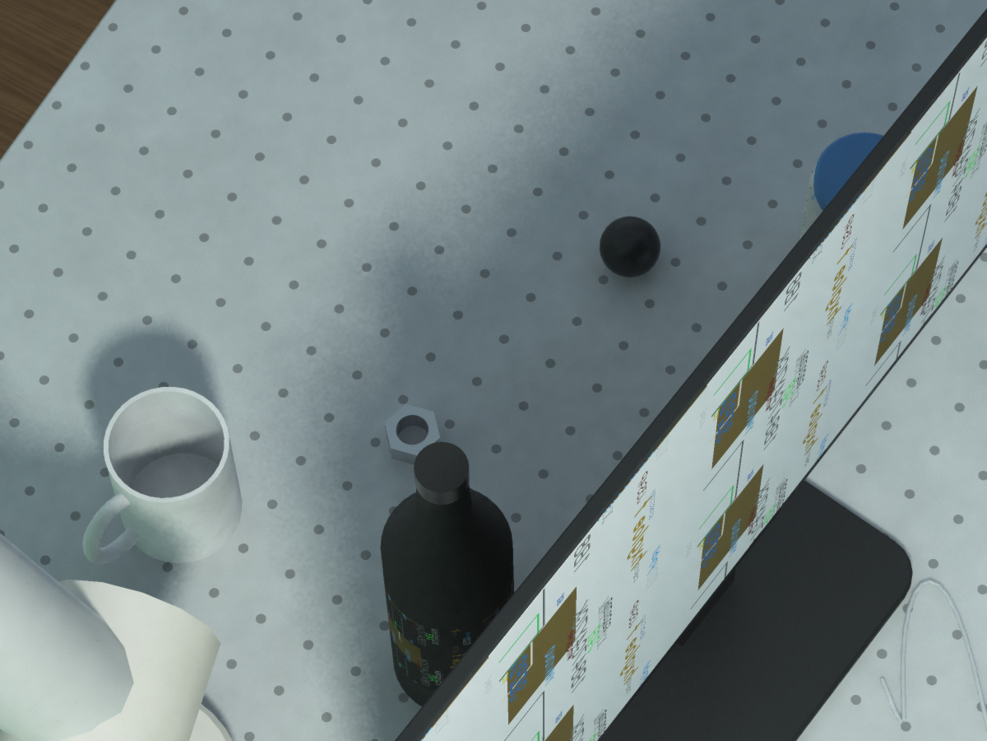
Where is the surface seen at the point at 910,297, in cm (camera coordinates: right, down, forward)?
(24.8, -4.3, 207.0)

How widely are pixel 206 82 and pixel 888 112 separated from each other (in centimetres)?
45.7

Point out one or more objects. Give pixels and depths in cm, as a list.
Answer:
- mug (168, 479): 221.4 cm

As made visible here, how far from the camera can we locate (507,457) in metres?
2.222

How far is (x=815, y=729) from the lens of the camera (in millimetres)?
2144

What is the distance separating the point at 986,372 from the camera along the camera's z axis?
2.243 meters

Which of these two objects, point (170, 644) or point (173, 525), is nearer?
point (170, 644)

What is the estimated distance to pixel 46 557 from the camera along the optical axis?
86.51 inches

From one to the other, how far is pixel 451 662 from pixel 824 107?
0.500m

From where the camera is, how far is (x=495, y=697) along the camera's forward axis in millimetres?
1755

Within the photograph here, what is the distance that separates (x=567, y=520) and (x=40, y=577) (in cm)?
44.8

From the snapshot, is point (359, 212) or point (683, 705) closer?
point (683, 705)

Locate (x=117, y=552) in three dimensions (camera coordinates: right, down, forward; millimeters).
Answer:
(-234, 113, 2167)

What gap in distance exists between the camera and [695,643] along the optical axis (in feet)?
7.078

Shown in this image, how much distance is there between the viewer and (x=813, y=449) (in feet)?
6.852

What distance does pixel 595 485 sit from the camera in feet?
7.262

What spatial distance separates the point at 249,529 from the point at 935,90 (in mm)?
603

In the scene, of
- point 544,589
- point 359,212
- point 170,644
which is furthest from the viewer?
point 359,212
